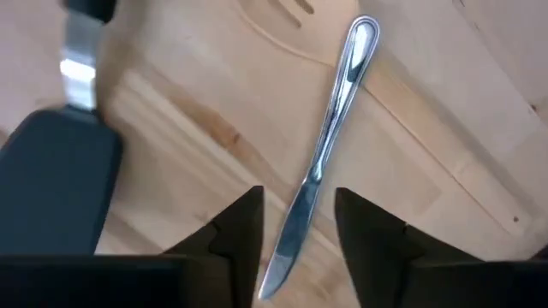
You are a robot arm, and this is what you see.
How far forward along the approach axis does the black spatula sit relative to the gripper's fingertips? Measure in cm. Answer: 9.4 centimetres
distance left right from fingers to the black spatula? Measure in cm. Answer: 16.8 centimetres to the left
